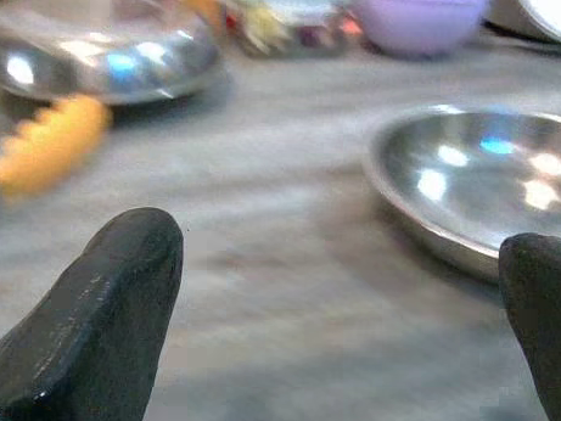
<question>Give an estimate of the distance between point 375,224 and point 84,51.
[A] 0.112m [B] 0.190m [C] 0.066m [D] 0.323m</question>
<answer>[B] 0.190m</answer>
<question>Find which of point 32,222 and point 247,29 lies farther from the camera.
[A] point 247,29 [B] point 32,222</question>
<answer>[A] point 247,29</answer>
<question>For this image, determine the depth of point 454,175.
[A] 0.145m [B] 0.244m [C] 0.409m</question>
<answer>[B] 0.244m</answer>
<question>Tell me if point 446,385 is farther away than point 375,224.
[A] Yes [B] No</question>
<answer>[B] No</answer>
